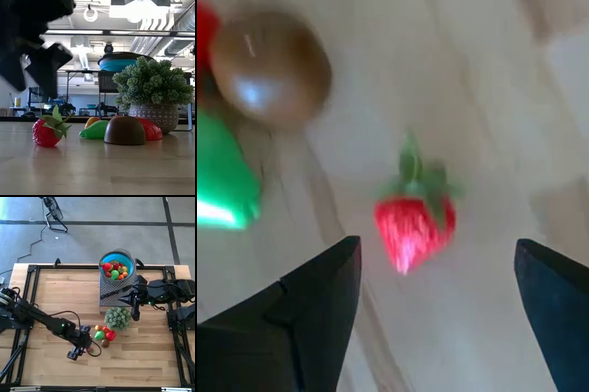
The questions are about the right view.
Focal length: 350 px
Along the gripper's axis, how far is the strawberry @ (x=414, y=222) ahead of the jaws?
0.9 inches
